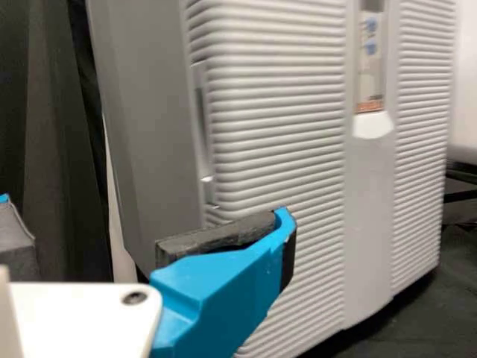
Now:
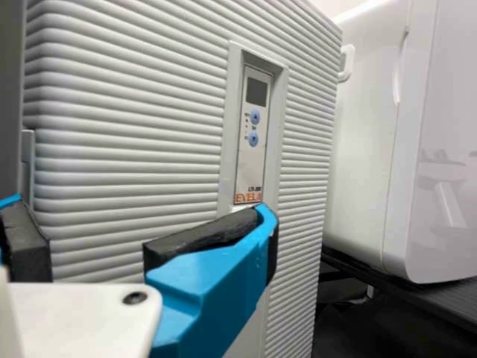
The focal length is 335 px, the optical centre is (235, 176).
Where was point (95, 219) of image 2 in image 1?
[252, 128]
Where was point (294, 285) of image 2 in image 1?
[419, 192]
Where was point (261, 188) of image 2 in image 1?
[382, 95]
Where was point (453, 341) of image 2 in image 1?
out of view
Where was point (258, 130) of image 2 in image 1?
[377, 37]
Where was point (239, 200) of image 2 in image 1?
[361, 109]
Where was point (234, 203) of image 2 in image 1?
[357, 112]
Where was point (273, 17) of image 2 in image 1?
out of view
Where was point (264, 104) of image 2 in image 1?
[381, 10]
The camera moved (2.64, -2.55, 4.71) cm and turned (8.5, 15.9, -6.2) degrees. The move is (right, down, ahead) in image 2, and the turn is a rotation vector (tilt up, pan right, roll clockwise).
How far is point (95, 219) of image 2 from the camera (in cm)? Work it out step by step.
In image 1: (252, 128)
Lens distortion: small
Corrected for the turn = (252, 128) rotated by (-8.5, -15.9, 6.2) degrees = (161, 175)
Shift in x = 161 - 95 = 66 px
Pixels from centre = 161 - 235 = -74 px
Depth = (focal length × move right - pixels from centre × move ahead) / shift = (335 × 2.64 - (-74) × 4.71) / 66 = (884.4 - (-348.54)) / 66 = 1232.94 / 66 = 18.7 cm
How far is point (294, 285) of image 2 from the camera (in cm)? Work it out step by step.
In image 1: (419, 192)
Lens distortion: small
Corrected for the turn = (419, 192) rotated by (-8.5, -15.9, 6.2) degrees = (309, 252)
Shift in y = 252 - 285 = -33 px
Pixels from centre = 252 - 176 = 76 px
Depth = (focal length × move down - pixels from centre × move ahead) / shift = (335 × (-2.55) - 76 × 4.71) / (-33) = (-854.25 - 357.96) / (-33) = -1212.21 / (-33) = 36.7 cm
